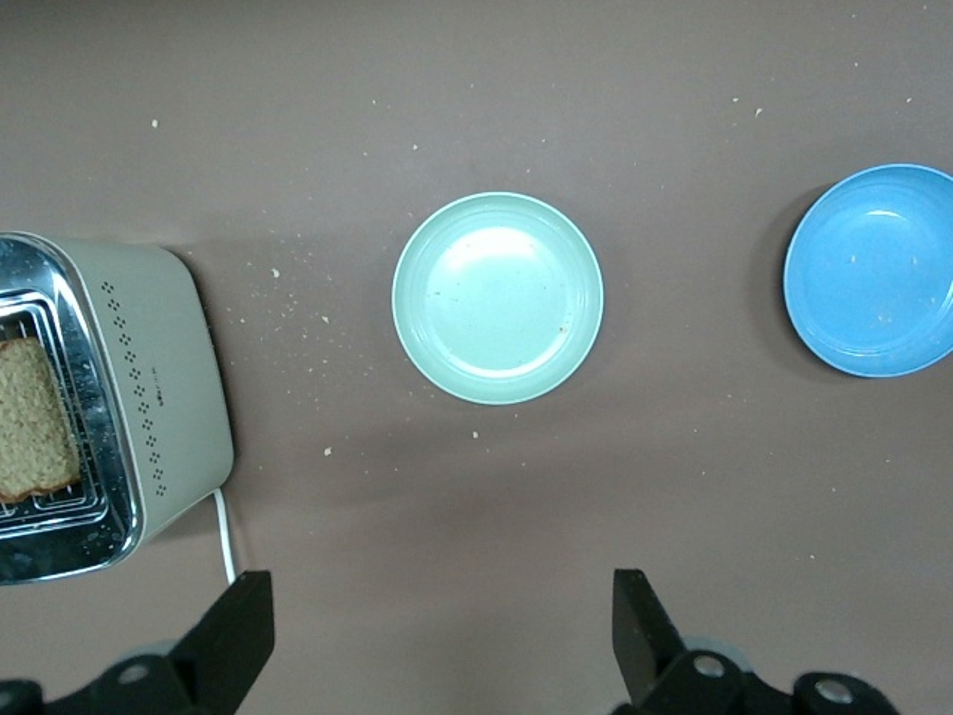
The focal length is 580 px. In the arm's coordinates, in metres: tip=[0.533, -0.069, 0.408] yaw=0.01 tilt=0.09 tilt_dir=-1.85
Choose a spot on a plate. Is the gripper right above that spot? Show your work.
Plate: pixel (498, 279)
Where the gripper would land: (480, 356)
Gap right in the image ≈ 0.019 m
Gap up in the image ≈ 0.074 m
Image right, in the arm's axes = (cos(yaw), sin(yaw)) = (cos(0.01), sin(0.01)) = (1.000, 0.010)
Image up, in the arm's axes = (-sin(yaw), cos(yaw)) = (-0.010, 1.000)
Move = gap right × image right + gap up × image up = 0.019 × (1.000, 0.010) + 0.074 × (-0.010, 1.000) = (0.018, 0.074) m
Goal = tip + move = (0.533, -0.069) + (0.018, 0.074) = (0.551, 0.005) m
Distance to move = √(0.018² + 0.074²) = 0.076 m
Lined up (within 0.02 m)? 0.076 ≥ 0.02, so no
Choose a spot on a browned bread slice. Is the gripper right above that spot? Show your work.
Browned bread slice: pixel (37, 447)
Where the gripper would land: (480, 356)
Gap right in the image ≈ -0.309 m
Gap up in the image ≈ -0.031 m
Image right, in the arm's axes = (cos(yaw), sin(yaw)) = (cos(0.01), sin(0.01)) = (1.000, 0.010)
Image up, in the arm's axes = (-sin(yaw), cos(yaw)) = (-0.010, 1.000)
Move = gap right × image right + gap up × image up = -0.309 × (1.000, 0.010) + (-0.031) × (-0.010, 1.000) = (-0.309, -0.034) m
Goal = tip + move = (0.533, -0.069) + (-0.309, -0.034) = (0.224, -0.103) m
Distance to move = √((-0.309)² + (-0.034)²) = 0.311 m
Lined up (within 0.02 m)? 0.311 ≥ 0.02, so no
